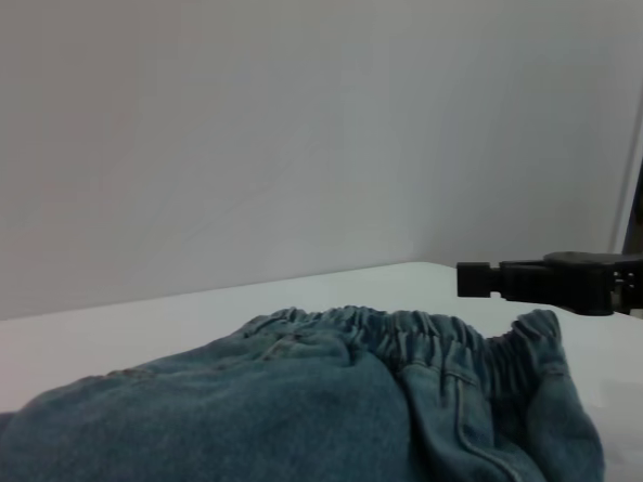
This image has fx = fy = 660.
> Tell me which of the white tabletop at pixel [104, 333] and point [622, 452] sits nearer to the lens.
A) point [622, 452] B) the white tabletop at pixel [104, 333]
A)
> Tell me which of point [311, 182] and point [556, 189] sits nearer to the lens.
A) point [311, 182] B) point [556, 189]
A)
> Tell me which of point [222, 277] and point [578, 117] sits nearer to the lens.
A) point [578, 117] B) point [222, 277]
B)
